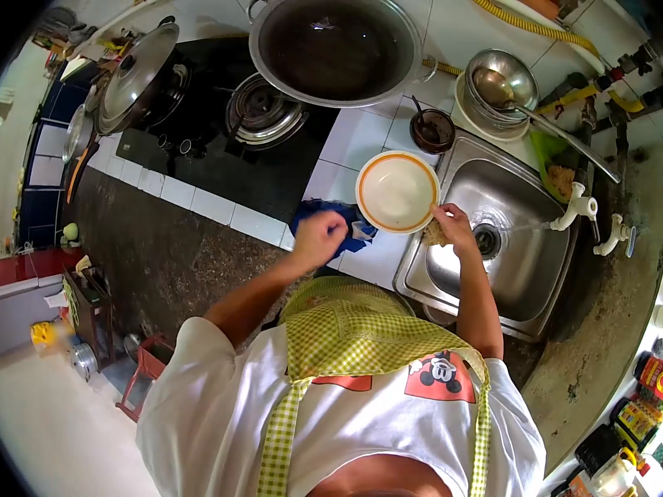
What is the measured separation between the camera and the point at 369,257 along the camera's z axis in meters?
0.58

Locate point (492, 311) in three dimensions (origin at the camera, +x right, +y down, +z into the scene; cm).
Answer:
(27.7, 10.7, 36.7)

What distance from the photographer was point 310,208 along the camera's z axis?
1.924 feet

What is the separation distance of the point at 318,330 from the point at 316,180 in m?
0.42

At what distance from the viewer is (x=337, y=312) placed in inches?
10.67

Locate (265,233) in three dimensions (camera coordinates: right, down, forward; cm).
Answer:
(-16.6, -3.9, 62.7)

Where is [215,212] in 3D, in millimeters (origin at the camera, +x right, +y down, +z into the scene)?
(-743, -232, 1500)

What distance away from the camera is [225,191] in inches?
20.28

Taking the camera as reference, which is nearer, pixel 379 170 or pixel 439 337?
pixel 439 337

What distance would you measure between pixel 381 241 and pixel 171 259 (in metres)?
1.55

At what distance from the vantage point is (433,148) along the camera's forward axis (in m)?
0.47

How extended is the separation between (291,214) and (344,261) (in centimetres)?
17.3

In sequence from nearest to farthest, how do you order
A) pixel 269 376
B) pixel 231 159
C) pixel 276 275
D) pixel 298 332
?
pixel 269 376 < pixel 298 332 < pixel 276 275 < pixel 231 159

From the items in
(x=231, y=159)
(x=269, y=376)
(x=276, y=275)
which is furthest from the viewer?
(x=231, y=159)

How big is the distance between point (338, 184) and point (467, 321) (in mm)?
402

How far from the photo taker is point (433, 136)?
1.664 feet

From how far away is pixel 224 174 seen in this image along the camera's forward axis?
1.690 feet

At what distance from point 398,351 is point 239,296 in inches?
9.67

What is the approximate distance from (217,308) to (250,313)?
0.169 feet

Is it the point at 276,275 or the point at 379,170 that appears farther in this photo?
the point at 379,170

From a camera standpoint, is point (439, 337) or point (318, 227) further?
point (318, 227)

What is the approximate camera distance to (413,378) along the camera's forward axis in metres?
0.21

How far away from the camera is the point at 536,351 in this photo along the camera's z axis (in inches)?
19.91
